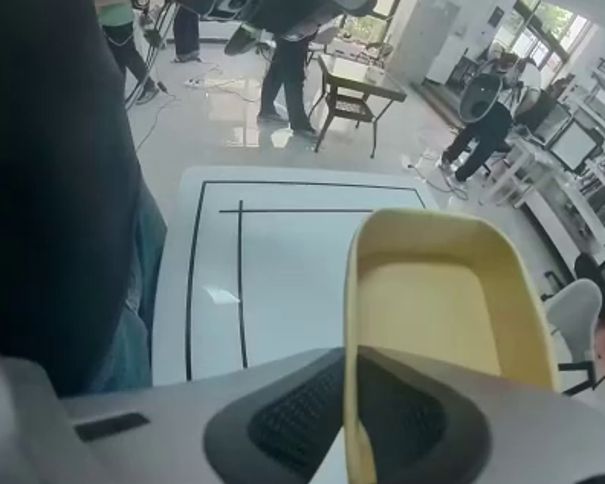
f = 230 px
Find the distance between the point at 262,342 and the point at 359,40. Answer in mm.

5367 millimeters.

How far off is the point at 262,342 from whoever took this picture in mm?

310 millimeters.

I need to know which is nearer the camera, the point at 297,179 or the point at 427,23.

The point at 297,179.

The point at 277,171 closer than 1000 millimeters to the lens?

Yes.

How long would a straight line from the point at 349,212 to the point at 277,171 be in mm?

181 millimeters.

